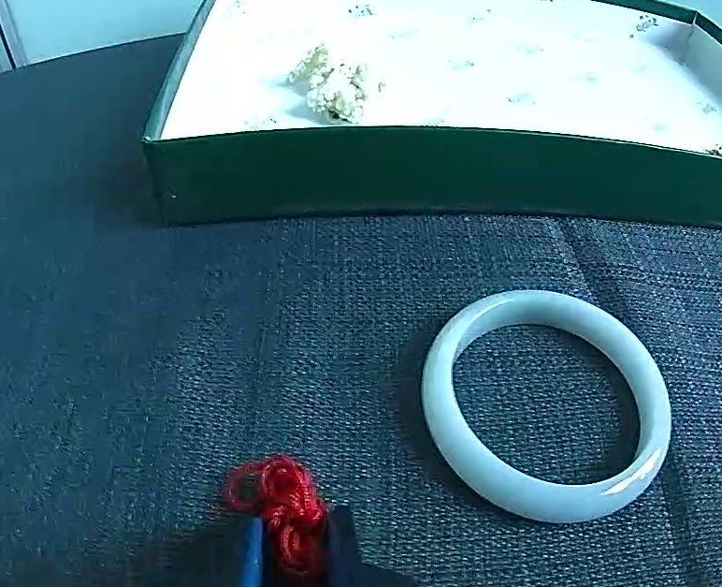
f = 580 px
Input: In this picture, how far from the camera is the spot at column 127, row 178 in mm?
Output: Roughly 219 mm.
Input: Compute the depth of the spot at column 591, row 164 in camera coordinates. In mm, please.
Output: Roughly 184 mm.
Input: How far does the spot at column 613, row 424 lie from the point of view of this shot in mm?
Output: Roughly 143 mm.
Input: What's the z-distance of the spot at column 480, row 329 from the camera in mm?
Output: Roughly 160 mm.
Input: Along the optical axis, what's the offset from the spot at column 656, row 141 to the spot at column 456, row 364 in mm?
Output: Roughly -92 mm.
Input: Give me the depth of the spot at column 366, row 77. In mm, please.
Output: Roughly 255 mm.
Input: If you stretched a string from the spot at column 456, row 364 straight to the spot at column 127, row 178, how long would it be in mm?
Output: Roughly 152 mm.
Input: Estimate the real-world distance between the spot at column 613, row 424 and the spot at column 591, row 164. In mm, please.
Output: Roughly 90 mm.
